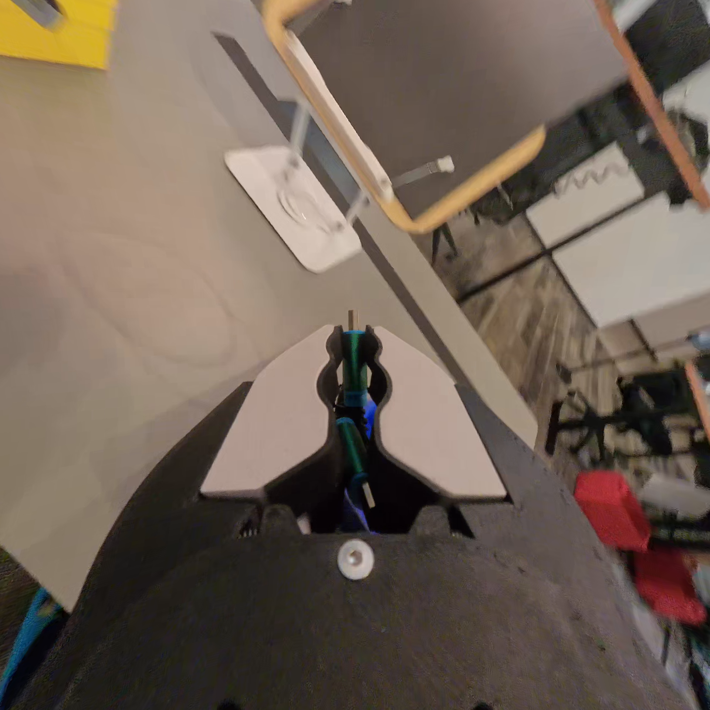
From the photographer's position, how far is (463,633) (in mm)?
42

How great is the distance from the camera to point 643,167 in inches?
47.45

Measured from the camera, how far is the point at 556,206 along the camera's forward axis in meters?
3.621

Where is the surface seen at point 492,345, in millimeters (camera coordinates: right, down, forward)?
(1054, -72, 2280)

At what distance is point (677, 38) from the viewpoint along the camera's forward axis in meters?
1.078

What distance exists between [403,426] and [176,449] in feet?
0.184

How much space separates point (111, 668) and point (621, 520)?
291.9 centimetres

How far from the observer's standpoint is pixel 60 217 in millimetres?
306

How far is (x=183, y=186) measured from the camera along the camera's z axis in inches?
15.81

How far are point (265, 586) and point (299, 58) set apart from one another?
48.7 cm

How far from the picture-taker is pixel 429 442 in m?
0.075

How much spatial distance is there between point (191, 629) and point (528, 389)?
8.996 ft

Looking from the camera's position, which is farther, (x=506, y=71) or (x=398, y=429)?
(x=506, y=71)

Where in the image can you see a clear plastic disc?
[296, 207]

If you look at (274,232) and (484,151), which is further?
(274,232)

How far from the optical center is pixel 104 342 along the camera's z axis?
292 mm

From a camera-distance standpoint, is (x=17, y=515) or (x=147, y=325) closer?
(x=17, y=515)

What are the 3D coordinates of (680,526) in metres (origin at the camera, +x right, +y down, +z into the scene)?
(2.395, 1.263, 2.191)
